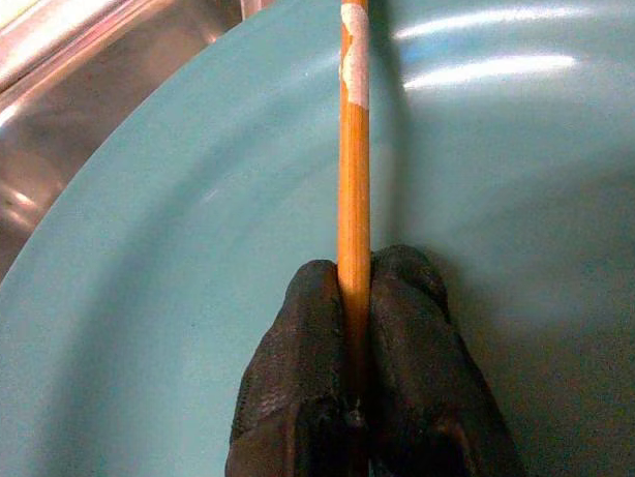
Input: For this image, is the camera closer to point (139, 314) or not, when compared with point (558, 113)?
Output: Nope.
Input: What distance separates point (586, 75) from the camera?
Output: Point (586, 75) has a depth from the camera of 9.6 centimetres.
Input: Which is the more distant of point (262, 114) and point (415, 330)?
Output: Of point (262, 114) and point (415, 330), the more distant from the viewpoint is point (262, 114).
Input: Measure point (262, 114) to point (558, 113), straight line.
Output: The distance of point (262, 114) from point (558, 113) is about 8.1 centimetres.
